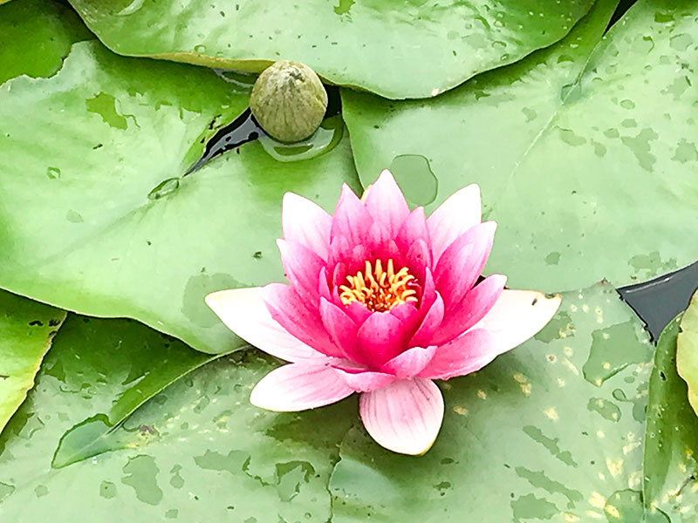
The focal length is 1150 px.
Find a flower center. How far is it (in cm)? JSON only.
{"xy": [379, 287], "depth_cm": 38.6}
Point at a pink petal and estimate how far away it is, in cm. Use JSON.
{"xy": [258, 324], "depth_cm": 39.9}
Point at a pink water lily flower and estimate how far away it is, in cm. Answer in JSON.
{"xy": [381, 309], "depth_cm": 38.3}
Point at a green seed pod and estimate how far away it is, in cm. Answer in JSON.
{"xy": [289, 101], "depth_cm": 43.7}
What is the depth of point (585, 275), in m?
0.409
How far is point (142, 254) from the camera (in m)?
0.424
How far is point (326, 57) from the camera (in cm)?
45.4
